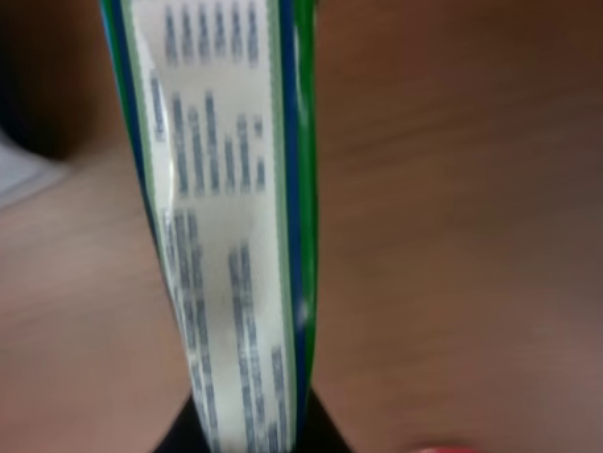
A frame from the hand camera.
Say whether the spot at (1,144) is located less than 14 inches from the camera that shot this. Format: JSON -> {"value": true}
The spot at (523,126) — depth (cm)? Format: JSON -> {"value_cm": 20.9}
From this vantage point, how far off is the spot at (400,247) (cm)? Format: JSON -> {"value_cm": 22.0}
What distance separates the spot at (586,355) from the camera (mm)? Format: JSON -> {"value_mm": 223}
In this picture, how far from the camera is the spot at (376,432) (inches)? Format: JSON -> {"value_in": 9.3}
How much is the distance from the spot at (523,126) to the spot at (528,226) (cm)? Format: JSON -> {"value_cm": 4.7}
